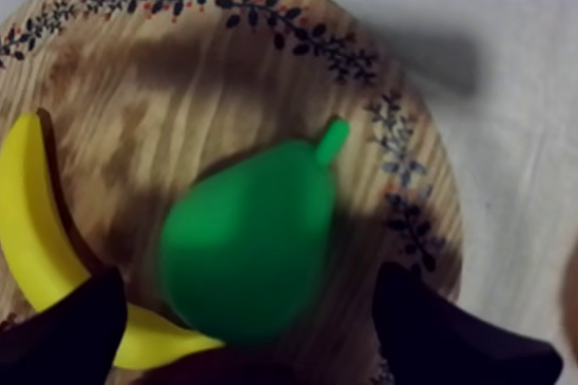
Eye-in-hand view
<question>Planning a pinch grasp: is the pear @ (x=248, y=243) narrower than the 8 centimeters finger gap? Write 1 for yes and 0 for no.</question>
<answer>1</answer>
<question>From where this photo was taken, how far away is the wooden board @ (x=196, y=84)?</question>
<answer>18.1 centimeters</answer>
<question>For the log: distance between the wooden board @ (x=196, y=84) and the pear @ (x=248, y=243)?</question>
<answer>8.4 centimeters</answer>
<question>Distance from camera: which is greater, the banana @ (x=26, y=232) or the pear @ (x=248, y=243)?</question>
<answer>the banana</answer>
